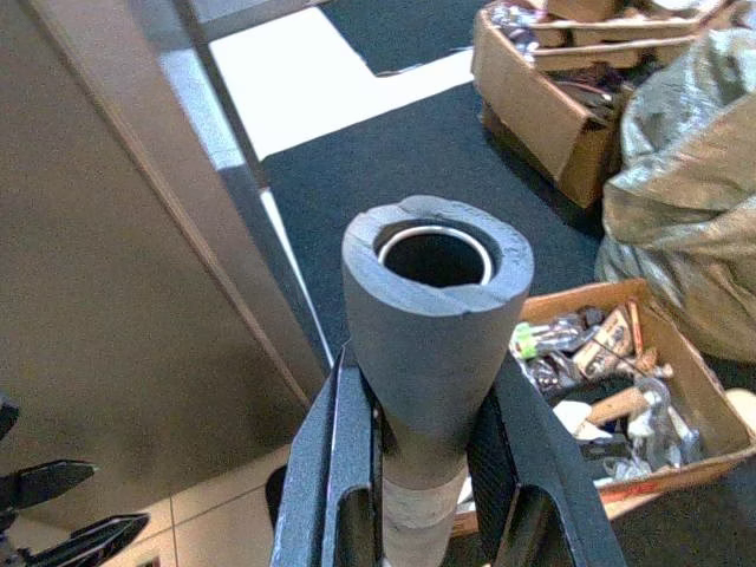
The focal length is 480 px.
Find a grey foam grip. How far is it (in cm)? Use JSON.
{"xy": [429, 345], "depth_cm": 6.3}
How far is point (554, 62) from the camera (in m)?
1.061
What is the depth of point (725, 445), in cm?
72.5
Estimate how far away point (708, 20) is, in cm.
88.0
